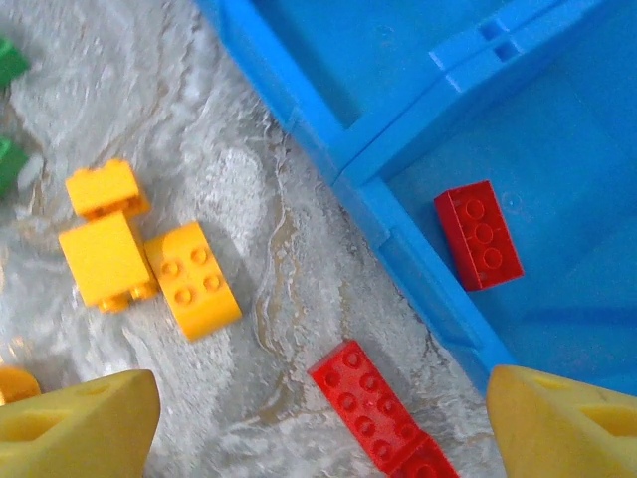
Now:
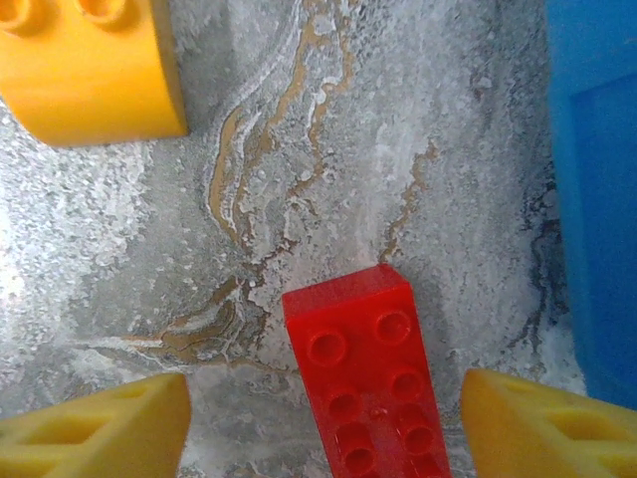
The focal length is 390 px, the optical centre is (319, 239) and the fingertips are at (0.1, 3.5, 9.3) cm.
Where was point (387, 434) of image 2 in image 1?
[377, 414]
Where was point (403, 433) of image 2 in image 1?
[383, 409]
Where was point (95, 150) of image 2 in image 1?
[207, 338]
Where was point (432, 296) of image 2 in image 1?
[374, 345]
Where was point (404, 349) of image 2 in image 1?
[365, 369]
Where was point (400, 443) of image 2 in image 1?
[386, 416]
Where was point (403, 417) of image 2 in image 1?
[380, 402]
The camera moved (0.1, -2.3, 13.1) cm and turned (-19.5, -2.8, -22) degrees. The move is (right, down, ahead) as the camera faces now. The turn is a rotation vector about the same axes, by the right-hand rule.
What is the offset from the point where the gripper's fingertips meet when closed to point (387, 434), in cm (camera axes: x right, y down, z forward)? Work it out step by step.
Same point in image 1: (377, 414)
Lens distortion: small
With the camera's turn undone = (377, 414) rotated by (19.5, 2.8, 22) degrees = (350, 285)
Disparity in y = 285 - 434 = -149 px
Pixels from centre = 285 - 239 = 46 px
Depth = (focal length · move down - pixels from centre · move ahead) / disparity = (390 · (-2.3) - 46 · 13.1) / (-149) = (-897 - 602.6) / (-149) = -1499.6 / (-149) = 10.1 cm
Right of the camera = (x - centre x) · depth / focal length = (387 - 319) · 10.1 / 390 = 1.8 cm
Down from the camera = (y - centre y) · depth / focal length = (434 - 239) · 10.1 / 390 = 5.0 cm
From the fingertips = (right, down, depth) - fingertips = (1.8, 5.0, 10.1) - (0.1, 3.5, 9.3) = (1.7, 1.5, 0.8) cm
Would the fingertips close on that exact spot? maybe
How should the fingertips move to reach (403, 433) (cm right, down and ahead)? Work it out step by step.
Same point in image 1: (383, 409)
Lens distortion: small
With the camera's turn undone = (383, 409) rotated by (19.5, 2.8, 22) degrees = (357, 284)
Disparity in y = 284 - 433 = -149 px
Pixels from centre = 284 - 239 = 45 px
Depth = (focal length · move down - pixels from centre · move ahead) / disparity = (390 · (-2.3) - 45 · 13.1) / (-149) = (-897 - 589.5) / (-149) = -1486.5 / (-149) = 10.0 cm
Right of the camera = (x - centre x) · depth / focal length = (403 - 319) · 10.0 / 390 = 2.2 cm
Down from the camera = (y - centre y) · depth / focal length = (433 - 239) · 10.0 / 390 = 5.0 cm
From the fingertips = (right, down, depth) - fingertips = (2.2, 5.0, 10.0) - (0.1, 3.5, 9.3) = (2.1, 1.5, 0.7) cm
Would the fingertips close on that exact spot? maybe
